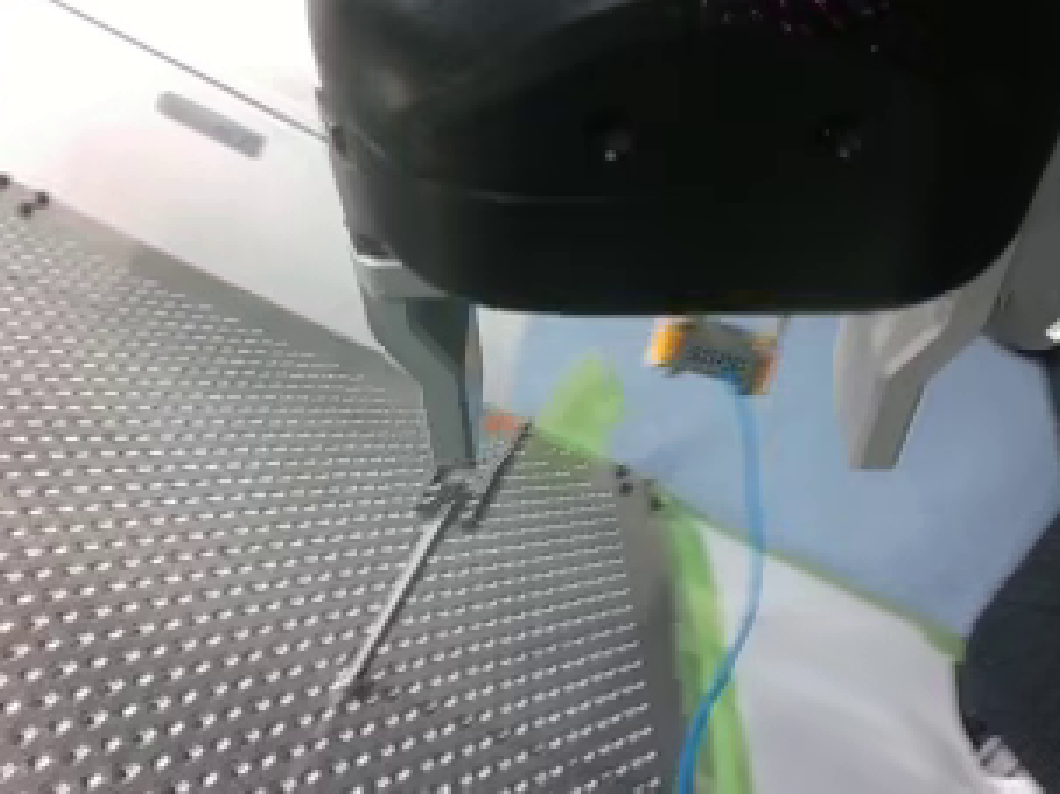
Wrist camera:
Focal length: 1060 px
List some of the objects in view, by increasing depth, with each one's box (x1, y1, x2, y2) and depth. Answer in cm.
- metal rod: [336, 486, 469, 696]; 51.4 cm
- green tape: [661, 504, 752, 794]; 79.9 cm
- green tape: [535, 357, 623, 458]; 92.2 cm

